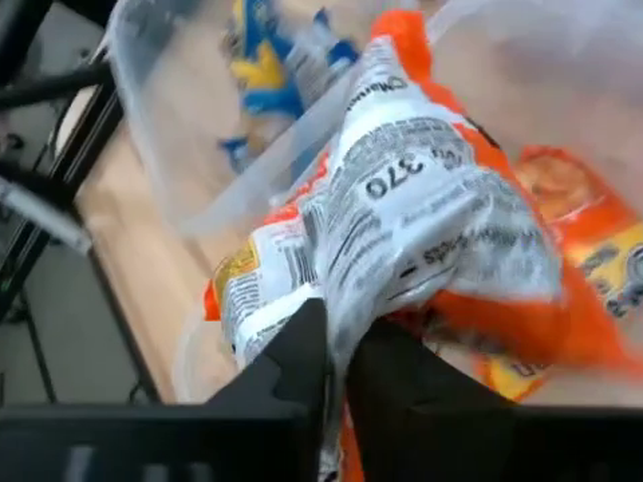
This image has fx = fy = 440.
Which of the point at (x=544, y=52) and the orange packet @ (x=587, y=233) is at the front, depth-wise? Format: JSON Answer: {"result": "orange packet @ (x=587, y=233)"}
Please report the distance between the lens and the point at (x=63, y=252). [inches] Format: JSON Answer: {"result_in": 25.3}
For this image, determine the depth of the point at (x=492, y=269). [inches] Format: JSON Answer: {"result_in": 3.9}
